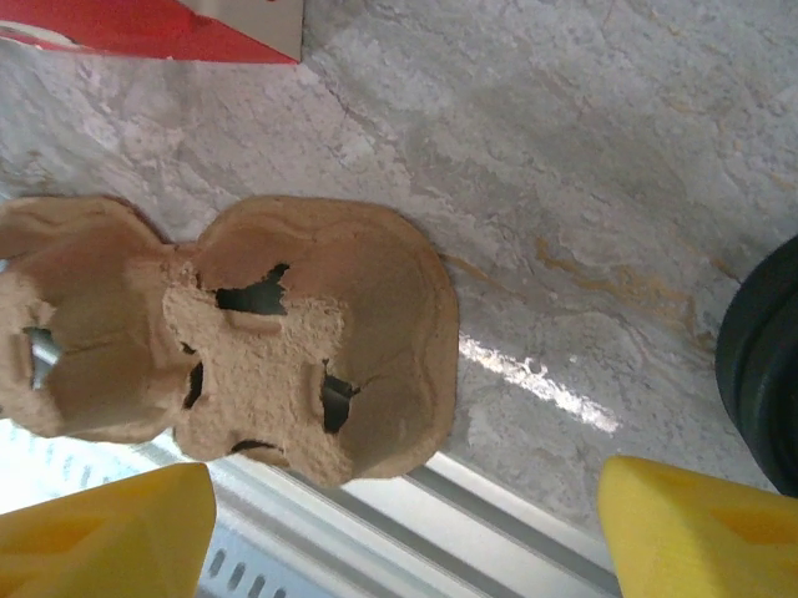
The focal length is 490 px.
False or true: from the camera, it is false that the carrier is left of the black lid? false
If you nudge a selection box from the black lid to the carrier on this image using arrow keys, do you press right or left? left
